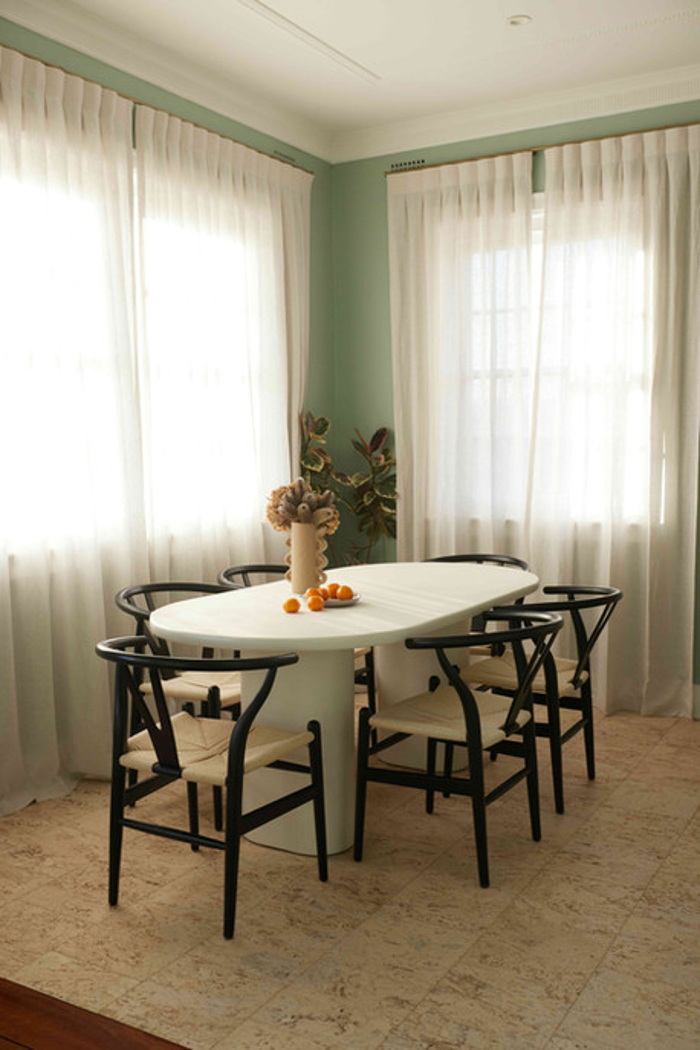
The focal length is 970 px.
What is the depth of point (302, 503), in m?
3.54
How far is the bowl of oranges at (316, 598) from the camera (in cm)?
343.4
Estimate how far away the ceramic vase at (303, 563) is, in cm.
360.9
